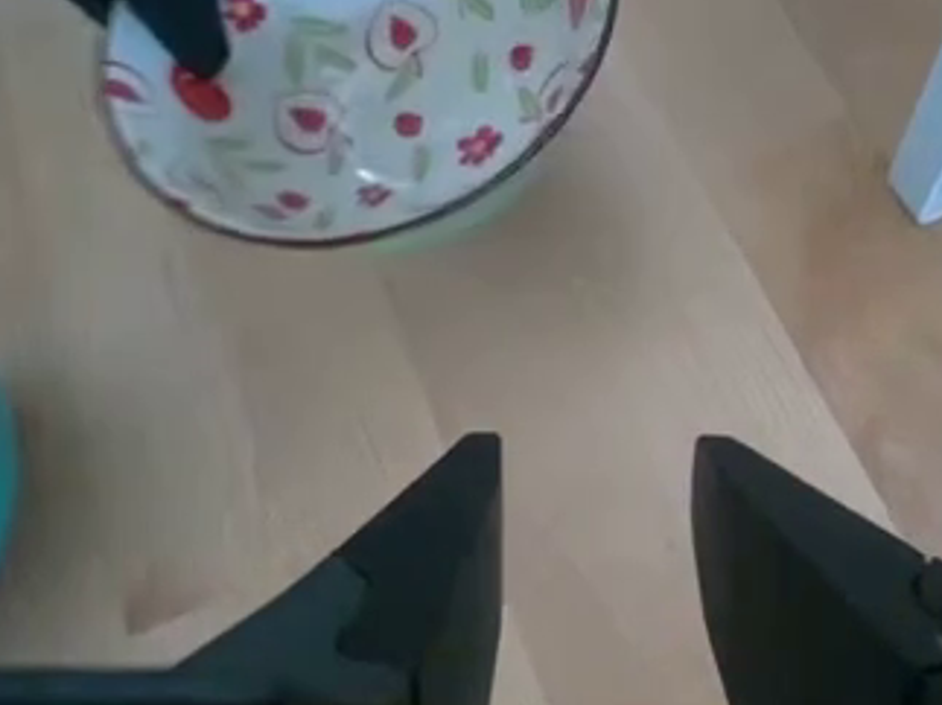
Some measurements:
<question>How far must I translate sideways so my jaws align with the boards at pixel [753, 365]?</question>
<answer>Right by 5.1 cm</answer>
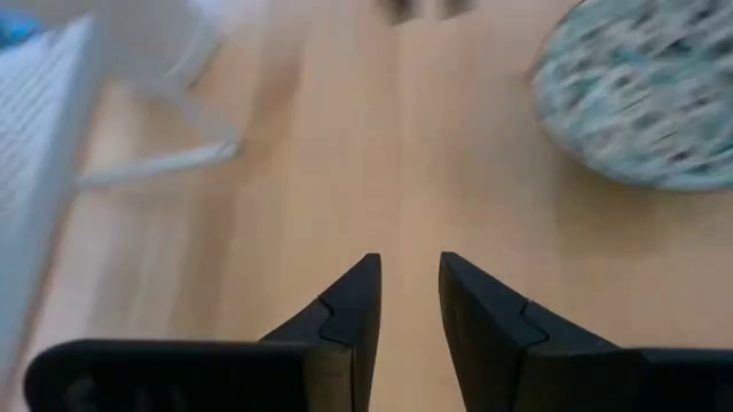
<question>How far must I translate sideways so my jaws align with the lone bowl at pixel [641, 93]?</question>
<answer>Right by 14.6 cm</answer>
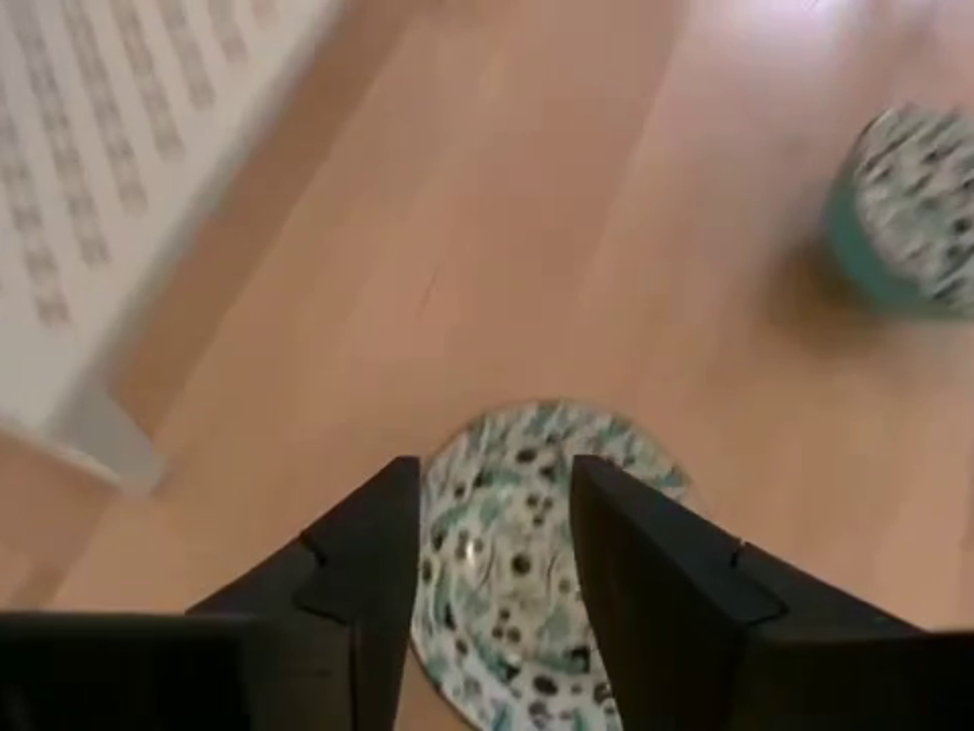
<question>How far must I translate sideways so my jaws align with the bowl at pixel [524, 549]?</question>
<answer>Right by 3.0 cm</answer>
